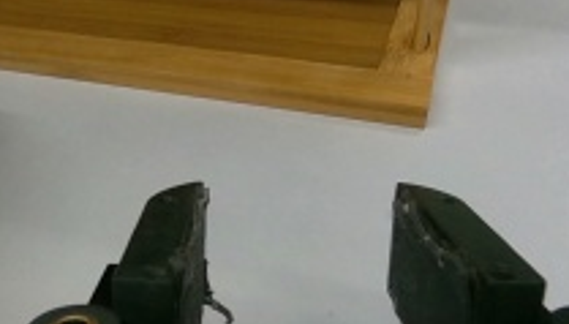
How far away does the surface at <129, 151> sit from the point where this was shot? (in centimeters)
Estimated at 21.0 cm.
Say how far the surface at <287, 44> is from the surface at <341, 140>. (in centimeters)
Looks like 6.2 cm.
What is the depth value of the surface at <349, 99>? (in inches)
Estimated at 8.4 in.
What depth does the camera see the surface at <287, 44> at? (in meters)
0.252 m from the camera.
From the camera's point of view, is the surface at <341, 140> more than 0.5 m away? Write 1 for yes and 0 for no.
0
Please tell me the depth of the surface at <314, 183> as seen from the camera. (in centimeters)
It's roughly 19.4 cm from the lens.
